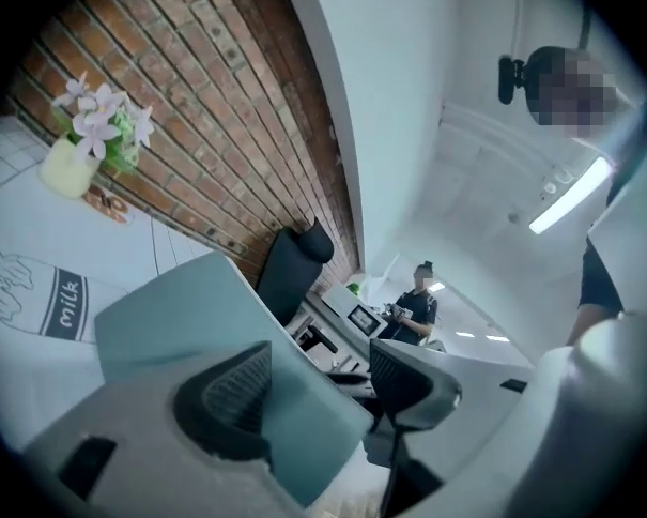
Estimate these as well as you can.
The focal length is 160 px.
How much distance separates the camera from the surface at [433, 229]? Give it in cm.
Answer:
243.6 centimetres, roughly.
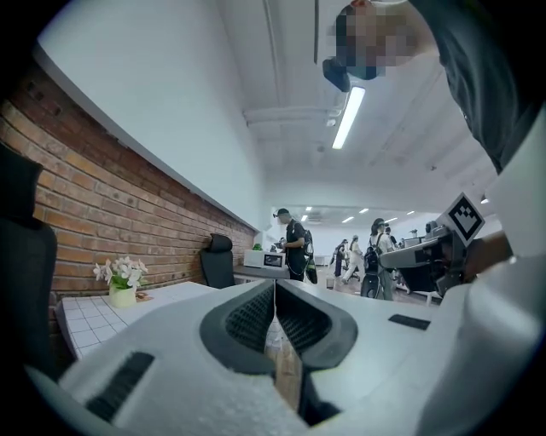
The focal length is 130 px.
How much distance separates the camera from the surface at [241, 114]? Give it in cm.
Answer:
145.0 centimetres, roughly.
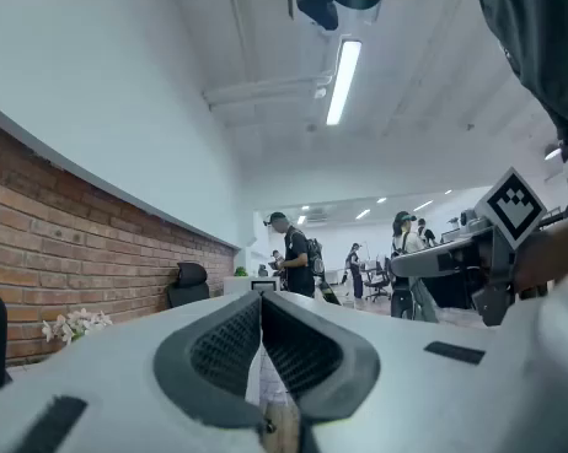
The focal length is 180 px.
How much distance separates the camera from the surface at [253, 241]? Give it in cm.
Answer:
316.5 centimetres, roughly.
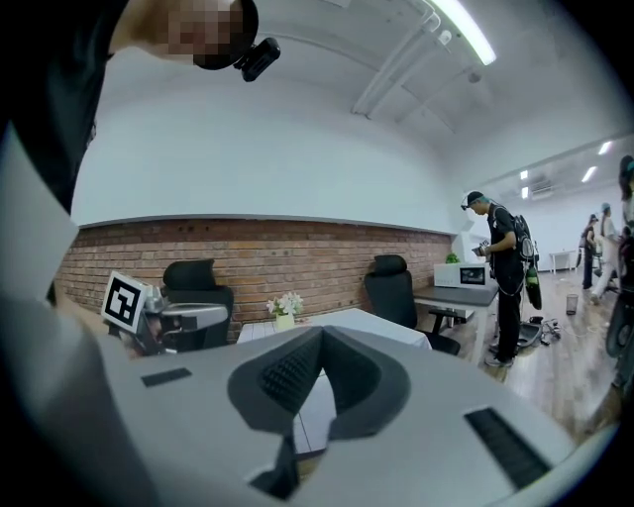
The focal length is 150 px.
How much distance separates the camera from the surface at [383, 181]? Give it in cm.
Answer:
131.6 centimetres, roughly.
